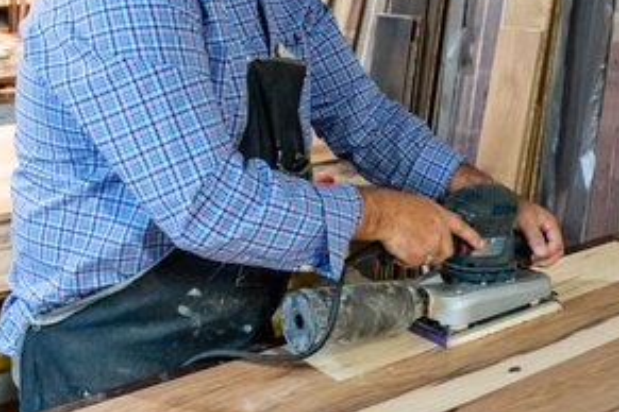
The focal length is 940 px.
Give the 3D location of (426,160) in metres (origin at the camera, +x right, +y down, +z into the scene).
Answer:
(0.23, -0.09, 1.88)

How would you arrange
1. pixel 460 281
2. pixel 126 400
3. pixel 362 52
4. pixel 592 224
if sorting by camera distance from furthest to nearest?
pixel 362 52
pixel 592 224
pixel 460 281
pixel 126 400

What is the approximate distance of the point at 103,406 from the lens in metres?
1.22

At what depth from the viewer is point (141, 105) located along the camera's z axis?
49.3 inches

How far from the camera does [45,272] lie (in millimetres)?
1520

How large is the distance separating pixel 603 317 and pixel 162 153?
0.74 metres

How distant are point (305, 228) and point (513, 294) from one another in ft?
1.19

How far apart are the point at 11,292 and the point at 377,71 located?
81.3 inches

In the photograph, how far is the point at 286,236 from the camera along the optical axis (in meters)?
1.32

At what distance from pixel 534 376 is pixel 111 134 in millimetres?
659

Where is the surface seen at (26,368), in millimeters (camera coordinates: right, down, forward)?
(-465, 266, 1615)

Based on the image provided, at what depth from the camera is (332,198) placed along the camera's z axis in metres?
1.36

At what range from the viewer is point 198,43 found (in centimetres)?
133

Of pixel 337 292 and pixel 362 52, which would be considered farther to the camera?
pixel 362 52

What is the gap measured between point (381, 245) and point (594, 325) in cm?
35

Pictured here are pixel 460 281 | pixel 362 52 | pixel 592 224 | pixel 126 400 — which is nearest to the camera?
pixel 126 400

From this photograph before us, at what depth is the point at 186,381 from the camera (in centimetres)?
129

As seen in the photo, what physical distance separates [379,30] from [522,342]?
2294 mm

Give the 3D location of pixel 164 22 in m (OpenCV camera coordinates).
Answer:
(-0.20, -0.25, 1.28)

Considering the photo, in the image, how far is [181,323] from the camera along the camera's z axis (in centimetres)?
159

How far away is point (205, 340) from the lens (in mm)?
1628

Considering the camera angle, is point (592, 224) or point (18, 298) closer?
point (18, 298)

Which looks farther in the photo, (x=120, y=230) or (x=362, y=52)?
(x=362, y=52)
